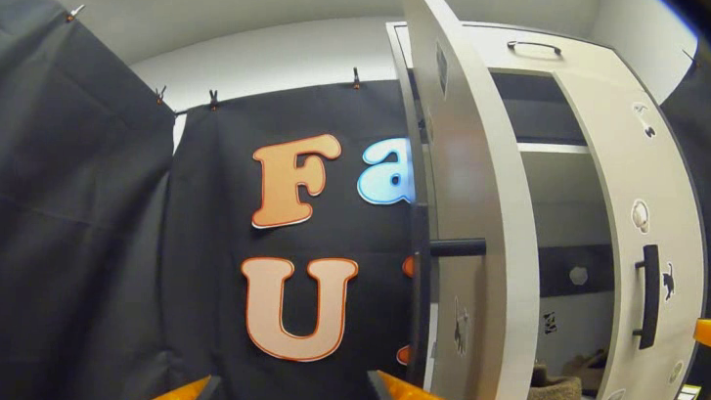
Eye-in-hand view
> Ranking point <28, 240> and point <70, 295> by distance from the camera, which comes out farther?
point <70, 295>
> Can you estimate how far point <268, 182> is from point <28, 240> (inches)? Just the number.
28.8
> Pick the nearer of point <41, 208> and point <235, 214>.
point <41, 208>
> So how far away from us is point <115, 301> in this picture (inches)? Just the number.
23.2
> Camera-to-point <268, 182> range (inches)? Just the number.
38.8
